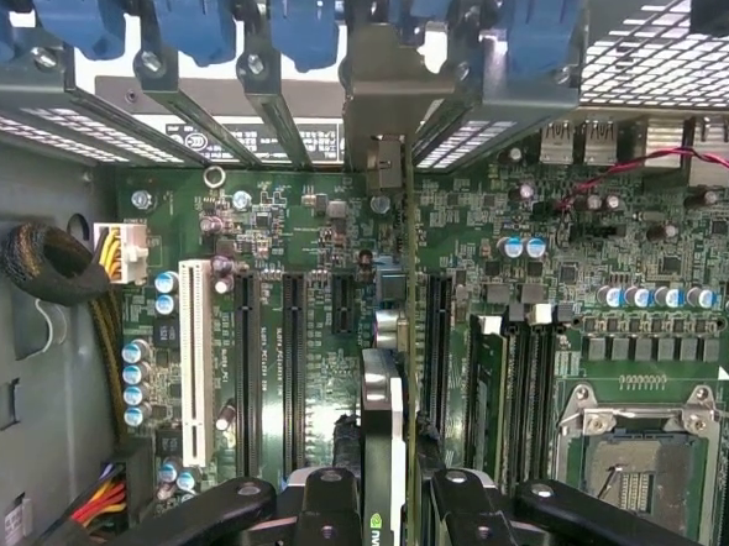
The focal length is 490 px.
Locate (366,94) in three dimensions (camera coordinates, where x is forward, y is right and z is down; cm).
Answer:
(10.0, 0.0, -3.6)

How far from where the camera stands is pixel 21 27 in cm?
9.1

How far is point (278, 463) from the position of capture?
212 millimetres

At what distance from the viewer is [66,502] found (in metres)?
0.176

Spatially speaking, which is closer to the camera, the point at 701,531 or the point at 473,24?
the point at 473,24

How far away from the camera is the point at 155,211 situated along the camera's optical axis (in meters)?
0.203

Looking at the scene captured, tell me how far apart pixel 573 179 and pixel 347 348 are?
0.396ft

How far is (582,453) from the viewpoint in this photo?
0.218 m

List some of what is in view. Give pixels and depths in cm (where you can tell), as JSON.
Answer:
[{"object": "gpu", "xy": [384, 418]}, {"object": "motherboard", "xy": [337, 232], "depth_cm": 20.7}]

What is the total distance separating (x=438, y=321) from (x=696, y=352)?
11.8 centimetres

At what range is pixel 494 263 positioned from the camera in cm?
21.0

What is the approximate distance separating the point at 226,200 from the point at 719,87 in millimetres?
177

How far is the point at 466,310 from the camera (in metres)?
0.212

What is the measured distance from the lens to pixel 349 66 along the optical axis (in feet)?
0.320

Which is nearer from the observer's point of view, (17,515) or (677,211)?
(17,515)

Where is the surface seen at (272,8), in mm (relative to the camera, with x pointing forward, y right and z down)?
(84, -16, -45)

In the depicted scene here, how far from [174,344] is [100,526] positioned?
74 millimetres

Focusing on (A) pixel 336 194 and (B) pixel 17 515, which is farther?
(A) pixel 336 194
